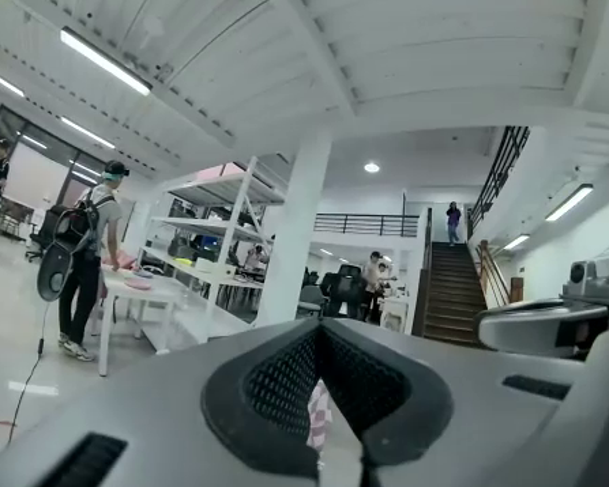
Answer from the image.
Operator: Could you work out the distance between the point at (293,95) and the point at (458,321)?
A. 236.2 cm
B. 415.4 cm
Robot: B
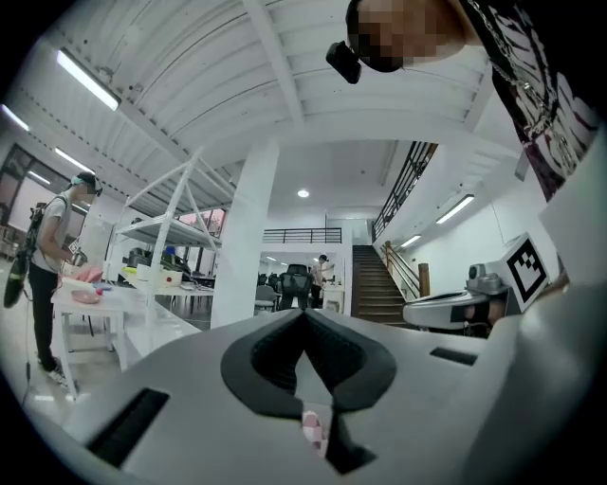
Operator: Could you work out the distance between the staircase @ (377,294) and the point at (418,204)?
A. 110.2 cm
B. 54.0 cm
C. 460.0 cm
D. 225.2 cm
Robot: D
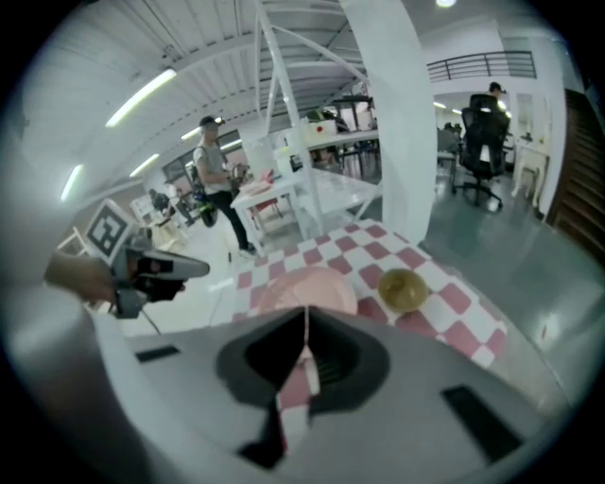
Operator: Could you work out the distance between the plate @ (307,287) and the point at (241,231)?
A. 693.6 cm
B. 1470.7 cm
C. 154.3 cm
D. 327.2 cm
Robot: C
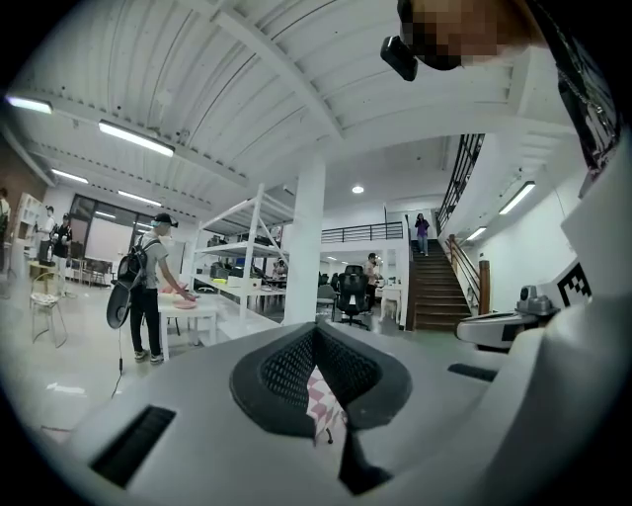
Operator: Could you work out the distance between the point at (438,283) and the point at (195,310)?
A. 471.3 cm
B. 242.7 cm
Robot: A
